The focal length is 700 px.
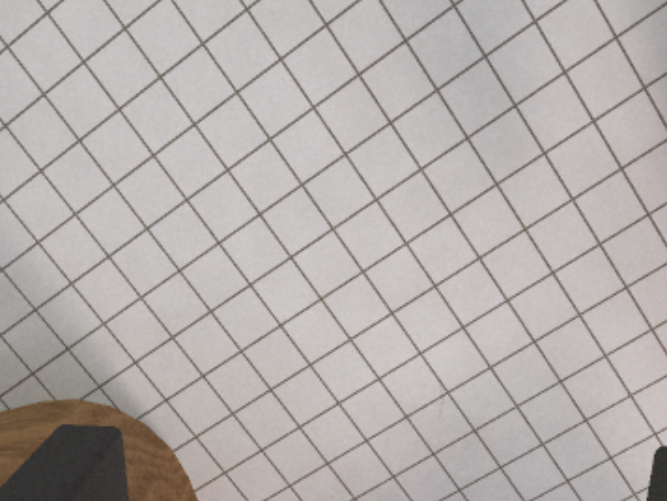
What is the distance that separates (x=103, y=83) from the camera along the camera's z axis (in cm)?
15.6

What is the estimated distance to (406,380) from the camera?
0.161 meters

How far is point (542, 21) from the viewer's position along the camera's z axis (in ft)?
0.462

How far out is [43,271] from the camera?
0.550ft

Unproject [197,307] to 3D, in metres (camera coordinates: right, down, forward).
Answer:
(-0.031, 0.014, 0.164)

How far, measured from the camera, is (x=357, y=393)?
164mm

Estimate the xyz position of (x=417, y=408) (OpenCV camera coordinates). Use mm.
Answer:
(20, 38, 162)

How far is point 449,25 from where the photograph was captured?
0.144m

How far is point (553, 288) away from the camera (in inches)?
5.98

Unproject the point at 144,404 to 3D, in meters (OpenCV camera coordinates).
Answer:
(-0.045, 0.038, 0.172)

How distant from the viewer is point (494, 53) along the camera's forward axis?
14.4 centimetres

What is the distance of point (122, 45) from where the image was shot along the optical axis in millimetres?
154
